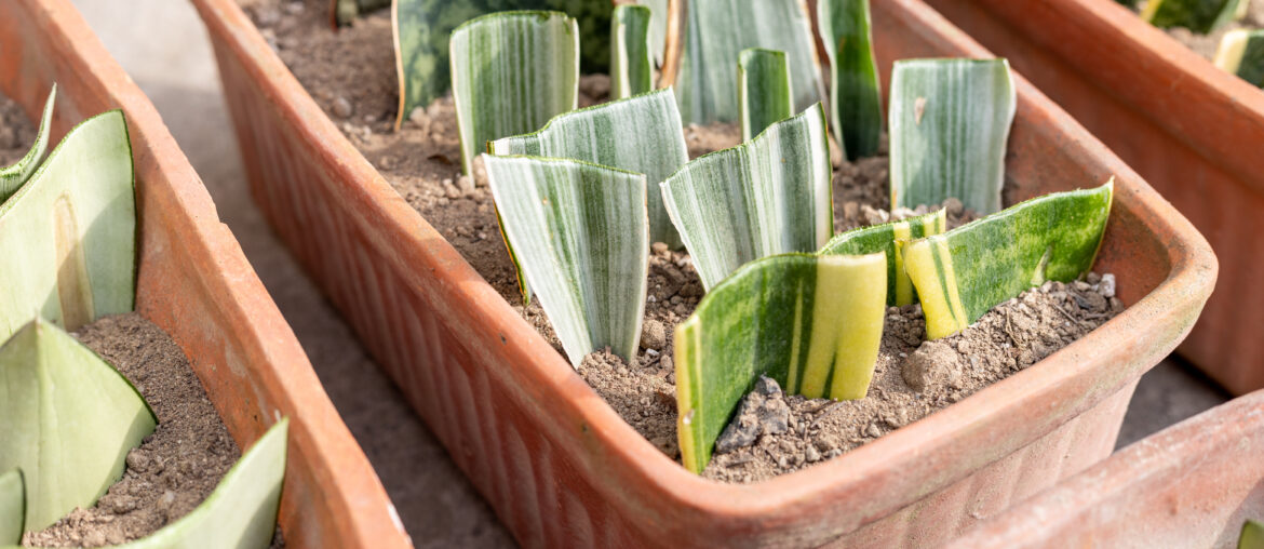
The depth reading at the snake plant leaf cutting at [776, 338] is five hundred three millimetres.
